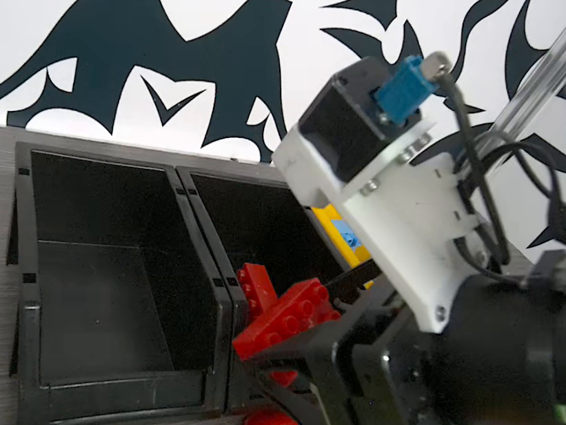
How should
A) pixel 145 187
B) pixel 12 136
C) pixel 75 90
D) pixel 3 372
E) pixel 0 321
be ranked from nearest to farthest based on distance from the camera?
1. pixel 3 372
2. pixel 0 321
3. pixel 145 187
4. pixel 12 136
5. pixel 75 90

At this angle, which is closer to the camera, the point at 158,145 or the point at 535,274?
the point at 535,274

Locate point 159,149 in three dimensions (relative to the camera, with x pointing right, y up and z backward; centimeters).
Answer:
(-16.3, 7.6, -59.5)

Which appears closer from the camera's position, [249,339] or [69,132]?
[249,339]

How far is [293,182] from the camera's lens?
195 millimetres

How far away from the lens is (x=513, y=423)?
174 mm

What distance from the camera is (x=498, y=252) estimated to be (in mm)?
227

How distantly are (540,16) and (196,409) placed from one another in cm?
77.5

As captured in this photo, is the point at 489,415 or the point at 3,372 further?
the point at 3,372

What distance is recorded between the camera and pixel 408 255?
187 mm

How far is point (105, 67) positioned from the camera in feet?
1.656

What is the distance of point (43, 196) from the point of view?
0.324 metres

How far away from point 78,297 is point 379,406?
236 millimetres

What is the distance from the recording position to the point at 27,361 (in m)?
0.208

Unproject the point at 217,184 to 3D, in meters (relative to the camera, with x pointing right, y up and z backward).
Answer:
(-0.057, 0.021, -0.392)

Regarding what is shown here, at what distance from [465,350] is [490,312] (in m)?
0.015

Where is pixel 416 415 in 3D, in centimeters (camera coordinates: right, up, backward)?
(4.7, -7.0, -17.6)

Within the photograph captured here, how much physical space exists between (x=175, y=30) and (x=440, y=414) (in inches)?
18.34

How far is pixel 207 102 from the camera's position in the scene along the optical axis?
0.596 meters

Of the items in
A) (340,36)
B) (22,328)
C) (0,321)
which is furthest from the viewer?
(340,36)

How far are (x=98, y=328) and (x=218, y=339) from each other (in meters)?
0.099

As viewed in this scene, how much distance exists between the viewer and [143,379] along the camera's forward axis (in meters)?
0.248
